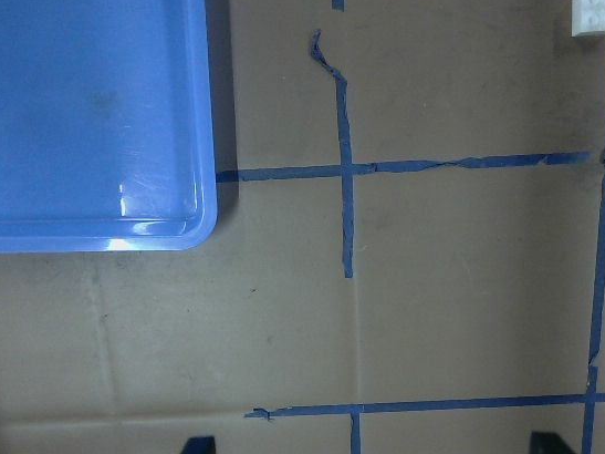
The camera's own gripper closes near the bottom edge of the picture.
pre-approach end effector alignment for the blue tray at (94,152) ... 228 millimeters left; 121 millimeters up
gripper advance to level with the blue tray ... 320 millimeters
